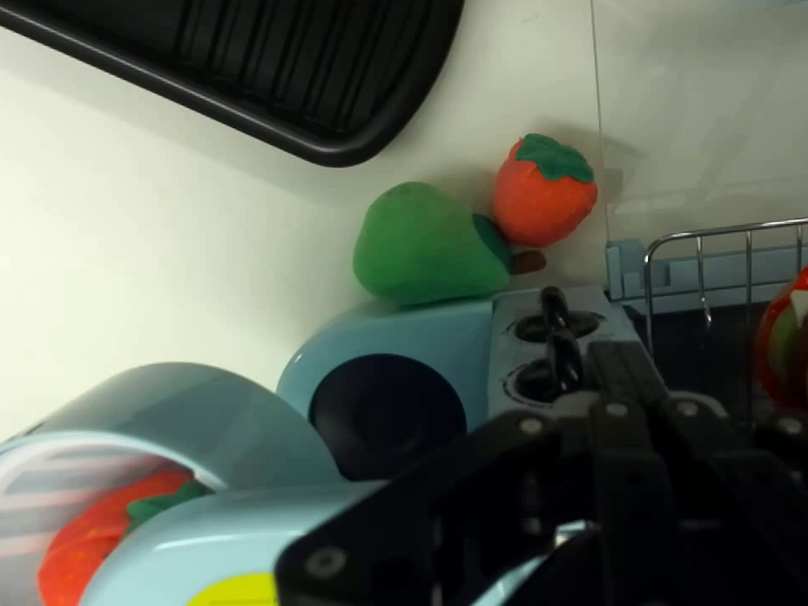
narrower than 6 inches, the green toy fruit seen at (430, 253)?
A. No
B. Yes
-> B
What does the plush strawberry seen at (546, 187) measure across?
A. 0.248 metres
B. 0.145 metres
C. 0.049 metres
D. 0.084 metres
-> C
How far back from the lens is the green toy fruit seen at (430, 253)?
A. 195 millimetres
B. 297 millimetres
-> B
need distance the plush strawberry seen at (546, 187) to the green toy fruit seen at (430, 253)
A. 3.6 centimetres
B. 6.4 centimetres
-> B
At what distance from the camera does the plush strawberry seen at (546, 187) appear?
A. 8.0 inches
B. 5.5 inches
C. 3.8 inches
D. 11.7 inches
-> D
